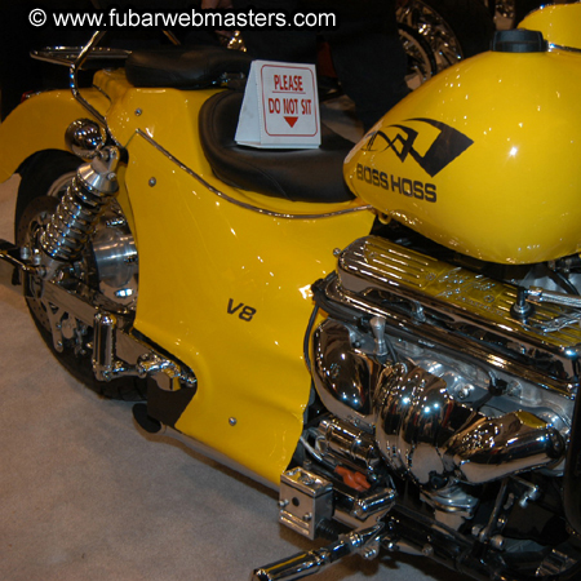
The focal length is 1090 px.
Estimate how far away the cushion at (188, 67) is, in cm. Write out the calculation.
Edges: (125, 67), (249, 67)
Actual size ~ 26.0 cm
Apparent size = 249 - 125 = 124 px
Depth = focal length * actual size / apparent size = 1090 * 26.0 / 124 = 228.5 cm
